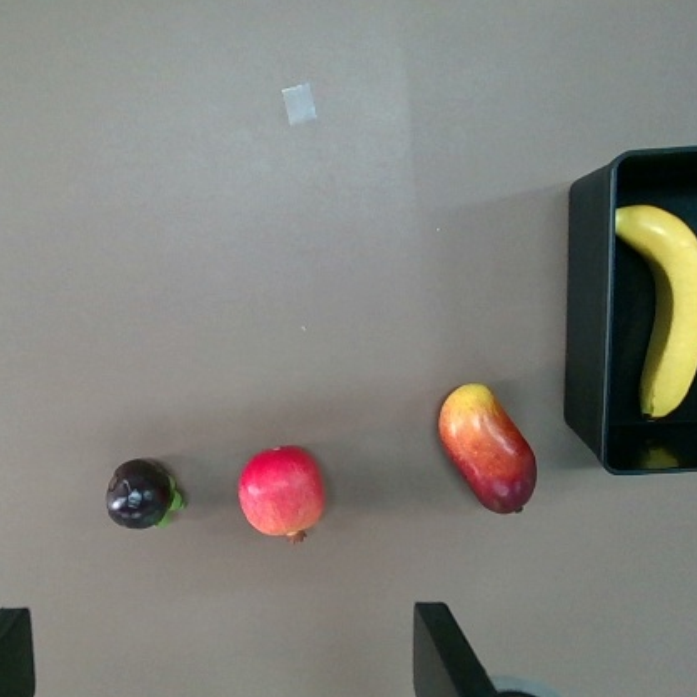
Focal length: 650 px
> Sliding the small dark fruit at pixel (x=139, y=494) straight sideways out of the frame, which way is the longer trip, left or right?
Right.
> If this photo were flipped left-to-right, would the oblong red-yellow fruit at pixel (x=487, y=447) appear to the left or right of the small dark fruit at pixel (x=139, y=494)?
Left.
